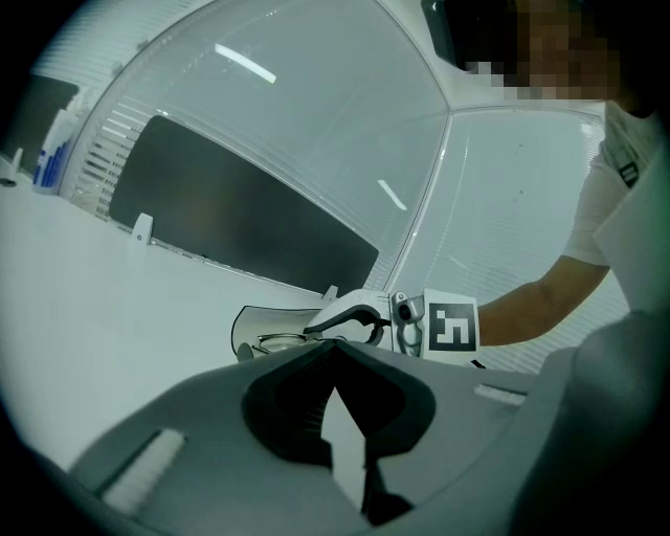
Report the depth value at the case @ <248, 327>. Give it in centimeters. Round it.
16 centimeters
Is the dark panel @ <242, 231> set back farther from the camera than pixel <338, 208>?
No
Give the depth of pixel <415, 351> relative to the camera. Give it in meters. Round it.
0.16 meters
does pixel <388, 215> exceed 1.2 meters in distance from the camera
No
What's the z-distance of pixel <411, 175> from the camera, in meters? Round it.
0.71 meters
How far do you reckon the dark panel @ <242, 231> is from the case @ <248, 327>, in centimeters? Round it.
26 centimeters
